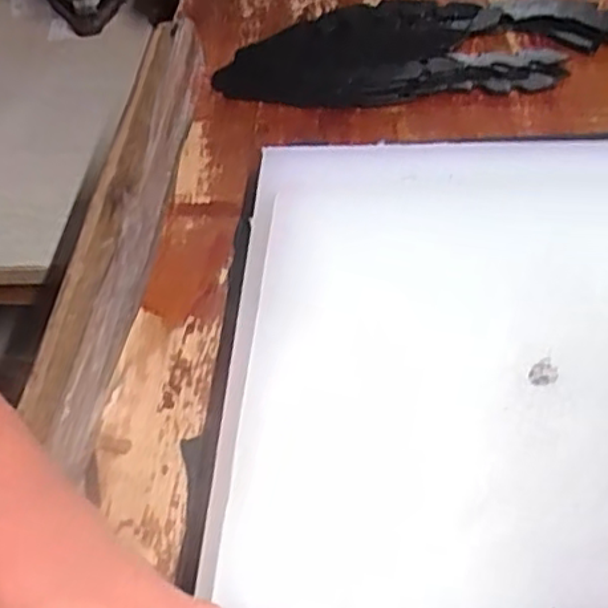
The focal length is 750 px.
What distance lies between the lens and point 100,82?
91.3 cm

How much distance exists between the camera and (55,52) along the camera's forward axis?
1.01 meters

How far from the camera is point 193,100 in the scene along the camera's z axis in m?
0.57

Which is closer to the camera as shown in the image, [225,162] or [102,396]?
[102,396]

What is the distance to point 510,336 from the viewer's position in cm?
36.2

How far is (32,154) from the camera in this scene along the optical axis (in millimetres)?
838

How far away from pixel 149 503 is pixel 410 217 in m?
0.20

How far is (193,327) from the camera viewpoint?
0.44 metres

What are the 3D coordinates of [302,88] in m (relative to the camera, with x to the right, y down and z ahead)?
(-0.001, -0.158, 0.541)

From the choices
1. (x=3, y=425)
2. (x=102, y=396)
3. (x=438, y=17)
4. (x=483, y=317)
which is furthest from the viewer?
(x=438, y=17)

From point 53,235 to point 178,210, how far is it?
302 mm

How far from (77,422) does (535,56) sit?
16.20 inches

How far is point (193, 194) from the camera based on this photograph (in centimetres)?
51.0

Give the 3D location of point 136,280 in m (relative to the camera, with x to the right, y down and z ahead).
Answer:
(-0.101, -0.014, 0.456)

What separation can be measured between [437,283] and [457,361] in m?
0.04

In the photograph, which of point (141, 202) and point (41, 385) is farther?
point (141, 202)

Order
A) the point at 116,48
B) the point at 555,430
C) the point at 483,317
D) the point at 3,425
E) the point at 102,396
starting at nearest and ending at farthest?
the point at 3,425 < the point at 555,430 < the point at 483,317 < the point at 102,396 < the point at 116,48

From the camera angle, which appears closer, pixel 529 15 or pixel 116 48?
pixel 529 15

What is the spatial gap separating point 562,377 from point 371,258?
0.12m

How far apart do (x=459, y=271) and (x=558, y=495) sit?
0.12 meters

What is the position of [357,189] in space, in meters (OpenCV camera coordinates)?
(0.032, -0.067, 0.435)

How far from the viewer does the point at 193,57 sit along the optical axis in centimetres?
58.5

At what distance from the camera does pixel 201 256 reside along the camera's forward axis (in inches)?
18.75
